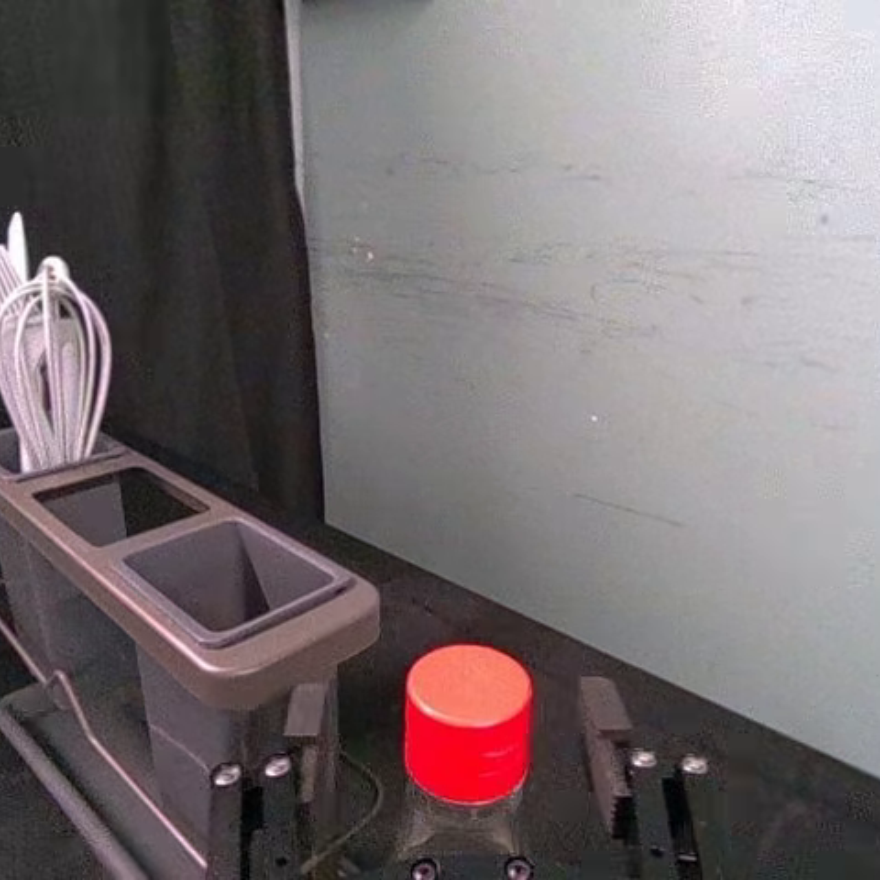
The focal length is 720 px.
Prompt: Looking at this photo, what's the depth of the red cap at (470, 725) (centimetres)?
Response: about 15.3 cm

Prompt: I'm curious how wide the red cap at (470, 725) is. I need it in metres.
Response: about 0.029 m

